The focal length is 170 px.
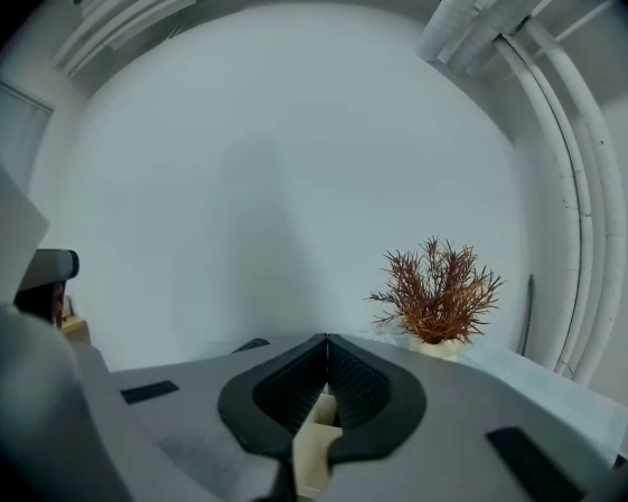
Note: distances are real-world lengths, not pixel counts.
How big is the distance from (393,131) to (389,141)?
5.2 cm

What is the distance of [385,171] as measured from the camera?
0.49m

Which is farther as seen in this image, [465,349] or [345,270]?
[345,270]

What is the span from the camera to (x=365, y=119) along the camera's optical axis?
1.587 ft

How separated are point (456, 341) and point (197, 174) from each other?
85.1cm

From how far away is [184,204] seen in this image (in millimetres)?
514

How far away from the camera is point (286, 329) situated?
515 mm

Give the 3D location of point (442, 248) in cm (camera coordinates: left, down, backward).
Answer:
(-44.6, -0.7, -49.2)

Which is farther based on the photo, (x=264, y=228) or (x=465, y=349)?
(x=264, y=228)

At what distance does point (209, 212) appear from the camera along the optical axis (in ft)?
1.69

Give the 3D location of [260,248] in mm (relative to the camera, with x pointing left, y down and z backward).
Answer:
(166, -7, -515)

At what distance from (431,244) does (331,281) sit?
11.71 inches

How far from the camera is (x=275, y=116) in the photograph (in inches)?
19.51

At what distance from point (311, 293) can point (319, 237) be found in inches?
6.82

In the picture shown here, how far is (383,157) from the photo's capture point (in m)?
0.49

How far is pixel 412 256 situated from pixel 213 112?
90.4 cm

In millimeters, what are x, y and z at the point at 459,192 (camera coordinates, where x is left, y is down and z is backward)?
(-539, -219, -480)

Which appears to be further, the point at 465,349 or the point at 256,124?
the point at 256,124

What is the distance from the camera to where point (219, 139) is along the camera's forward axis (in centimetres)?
50.4

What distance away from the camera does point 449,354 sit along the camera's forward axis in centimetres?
23.2

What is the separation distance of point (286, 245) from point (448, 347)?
1.556 ft
